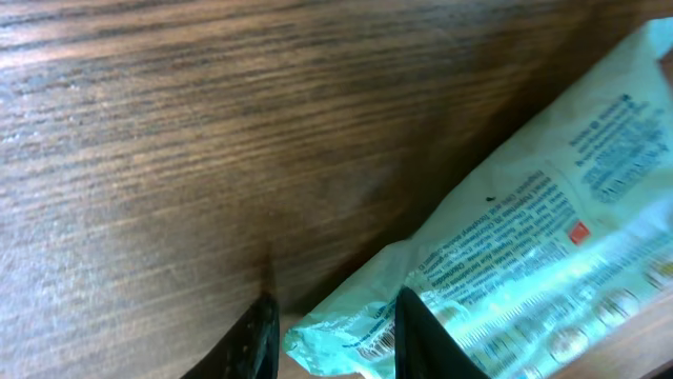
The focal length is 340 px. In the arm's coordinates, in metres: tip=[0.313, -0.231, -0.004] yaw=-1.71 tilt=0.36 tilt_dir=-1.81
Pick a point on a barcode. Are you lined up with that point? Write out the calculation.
Barcode: pixel (380, 348)
Spot straight below the gripper: (334, 311)
Error right in the picture ~ 0.011 m
Error up in the picture ~ -0.011 m
Picture right, in the arm's axes = (cos(yaw), sin(yaw)) = (cos(-1.71), sin(-1.71)) = (-0.139, -0.990)
Picture up, in the arm's axes = (-sin(yaw), cos(yaw)) = (0.990, -0.139)
Move = error right * picture right + error up * picture up = 0.011 * (-0.139, -0.990) + (-0.011) * (0.990, -0.139) = (-0.012, -0.009) m
Target = tip + move = (0.313, -0.231) + (-0.012, -0.009) = (0.301, -0.240) m
Length of the move = sqrt((-0.012)**2 + (-0.009)**2) = 0.015 m
Lined up (within 0.02 m)? 0.015 < 0.02, so yes
